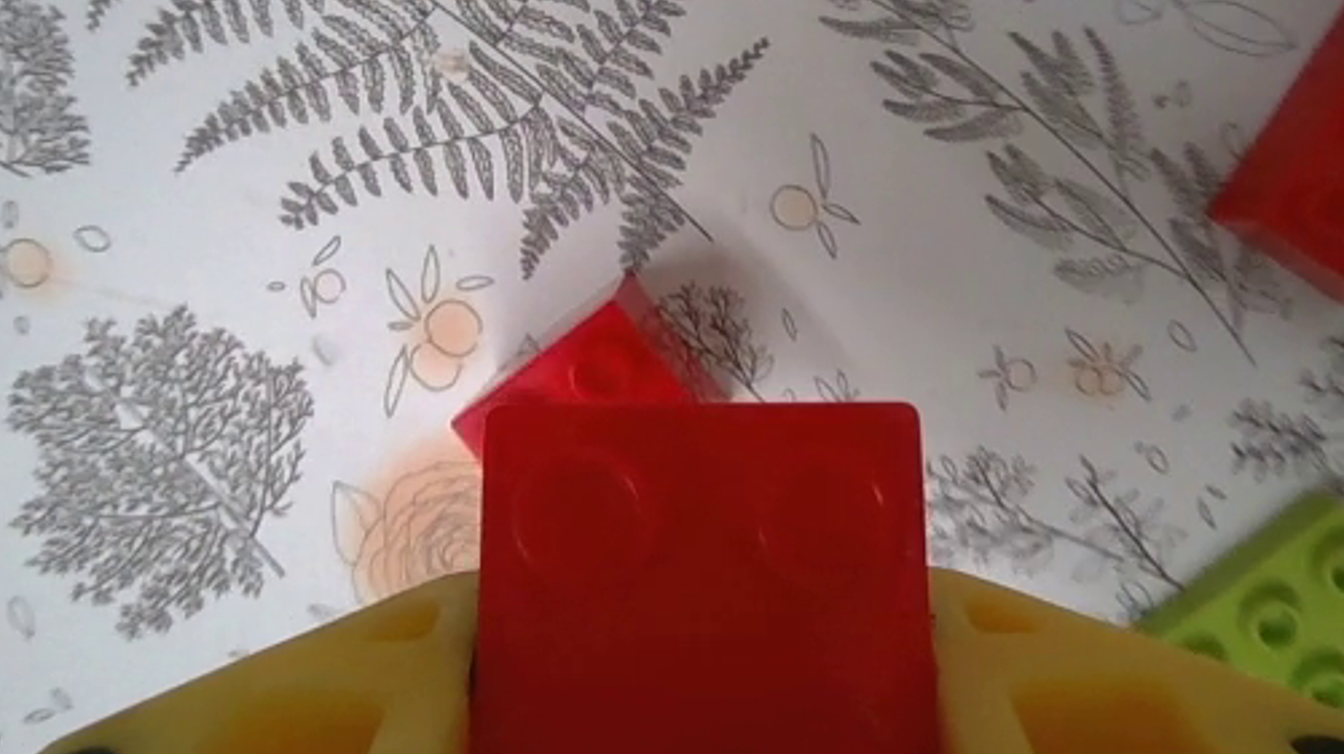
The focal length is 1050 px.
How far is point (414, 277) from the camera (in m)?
0.20
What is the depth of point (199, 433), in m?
0.20
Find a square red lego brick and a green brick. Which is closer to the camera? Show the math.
Square red lego brick: pixel (706, 656), depth ≈ 7.7 cm
Green brick: pixel (1307, 607), depth ≈ 18.6 cm
Depths: 7.7 < 18.6
Closer: square red lego brick
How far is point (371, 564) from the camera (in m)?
0.20
